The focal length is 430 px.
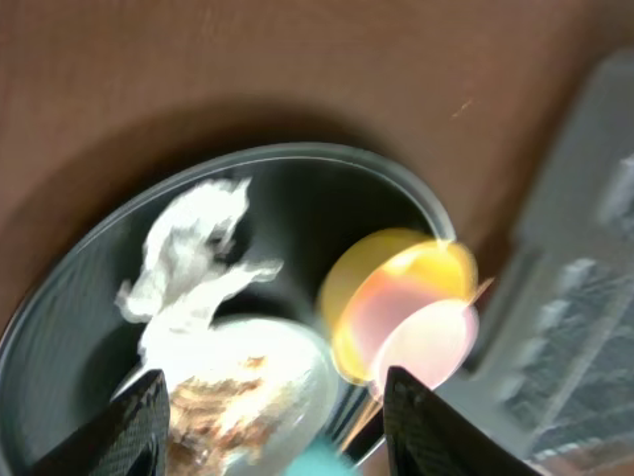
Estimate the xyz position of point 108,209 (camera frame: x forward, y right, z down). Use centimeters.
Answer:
(22.8, -11.6, -1.6)

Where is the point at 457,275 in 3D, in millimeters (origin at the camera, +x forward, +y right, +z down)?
(305, 96, 26)

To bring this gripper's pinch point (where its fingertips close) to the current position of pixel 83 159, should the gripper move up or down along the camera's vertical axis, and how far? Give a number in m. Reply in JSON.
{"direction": "up", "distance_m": 0.075}

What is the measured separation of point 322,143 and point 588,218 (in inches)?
10.03

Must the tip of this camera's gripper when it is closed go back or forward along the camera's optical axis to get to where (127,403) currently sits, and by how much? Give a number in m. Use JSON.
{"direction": "back", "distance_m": 0.022}

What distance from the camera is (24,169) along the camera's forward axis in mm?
200

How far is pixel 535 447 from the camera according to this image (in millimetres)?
480

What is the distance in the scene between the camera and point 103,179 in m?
0.221

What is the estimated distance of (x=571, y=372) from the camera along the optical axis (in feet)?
1.251

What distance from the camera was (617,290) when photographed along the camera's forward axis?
0.363 meters

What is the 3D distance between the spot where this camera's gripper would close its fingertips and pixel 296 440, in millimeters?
318

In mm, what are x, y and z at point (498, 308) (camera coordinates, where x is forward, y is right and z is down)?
(446, 181, 71)

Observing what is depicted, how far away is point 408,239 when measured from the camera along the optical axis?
30.4 cm

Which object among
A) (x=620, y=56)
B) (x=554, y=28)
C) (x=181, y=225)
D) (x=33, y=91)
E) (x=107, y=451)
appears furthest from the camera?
(x=620, y=56)

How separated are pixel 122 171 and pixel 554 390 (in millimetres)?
393

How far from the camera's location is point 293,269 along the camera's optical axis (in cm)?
30.5

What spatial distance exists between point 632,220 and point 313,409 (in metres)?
0.298

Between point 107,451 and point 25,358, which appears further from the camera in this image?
point 25,358

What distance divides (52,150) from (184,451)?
22.6cm

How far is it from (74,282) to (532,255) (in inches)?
15.09

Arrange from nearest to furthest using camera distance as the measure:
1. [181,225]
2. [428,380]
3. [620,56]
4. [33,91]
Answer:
[33,91]
[181,225]
[428,380]
[620,56]

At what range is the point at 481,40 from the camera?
0.312 meters

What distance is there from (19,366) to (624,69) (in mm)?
488

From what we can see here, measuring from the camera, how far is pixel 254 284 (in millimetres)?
293

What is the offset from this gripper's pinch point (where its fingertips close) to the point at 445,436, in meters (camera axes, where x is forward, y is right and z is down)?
(-0.030, 0.028, -0.004)

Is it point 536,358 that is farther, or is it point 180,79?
point 536,358
